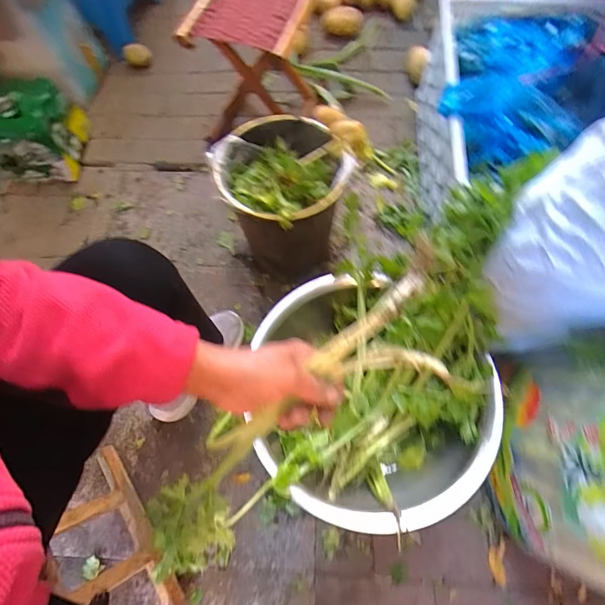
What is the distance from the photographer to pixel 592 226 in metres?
0.468

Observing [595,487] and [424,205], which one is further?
[424,205]

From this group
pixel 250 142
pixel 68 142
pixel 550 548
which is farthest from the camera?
pixel 68 142

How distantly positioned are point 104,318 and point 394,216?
0.771 m

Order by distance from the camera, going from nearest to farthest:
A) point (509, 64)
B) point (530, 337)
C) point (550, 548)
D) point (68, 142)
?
point (550, 548) → point (530, 337) → point (509, 64) → point (68, 142)

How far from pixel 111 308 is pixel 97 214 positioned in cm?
80.1

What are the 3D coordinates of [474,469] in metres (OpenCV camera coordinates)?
(0.260, 0.253, 0.576)

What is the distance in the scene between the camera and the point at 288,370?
337 millimetres

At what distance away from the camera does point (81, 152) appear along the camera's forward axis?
3.403 feet

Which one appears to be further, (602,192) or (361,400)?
(361,400)

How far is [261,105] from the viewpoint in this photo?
108.0cm

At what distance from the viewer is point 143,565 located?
62.9 cm

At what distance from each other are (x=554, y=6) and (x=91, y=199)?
4.148ft

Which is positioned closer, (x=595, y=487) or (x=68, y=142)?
(x=595, y=487)

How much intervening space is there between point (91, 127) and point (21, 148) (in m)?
0.222

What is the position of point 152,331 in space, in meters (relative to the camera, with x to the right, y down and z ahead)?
(-0.126, 0.024, 0.319)

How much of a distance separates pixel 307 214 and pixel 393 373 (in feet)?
1.054

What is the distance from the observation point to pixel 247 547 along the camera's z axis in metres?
0.672

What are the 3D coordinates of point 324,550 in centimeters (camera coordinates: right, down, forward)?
(3.8, 43.3, 66.4)

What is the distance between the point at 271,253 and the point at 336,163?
22.6cm

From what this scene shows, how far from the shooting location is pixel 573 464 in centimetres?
49.7

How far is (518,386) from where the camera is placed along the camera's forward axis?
0.650m

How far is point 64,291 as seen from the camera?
317mm
